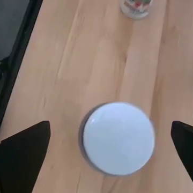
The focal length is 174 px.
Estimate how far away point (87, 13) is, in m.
0.27
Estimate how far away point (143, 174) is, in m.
0.22
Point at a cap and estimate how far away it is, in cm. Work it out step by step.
Position in the image: (117, 137)
Endpoints: (117, 102), (117, 175)
Apparent span = 175 - 102 = 73 px
Real span ~ 4.9 cm
Distance = focal length * real span / apparent span = 174 * 4.9 / 73 = 11.7 cm
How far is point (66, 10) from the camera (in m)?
0.27
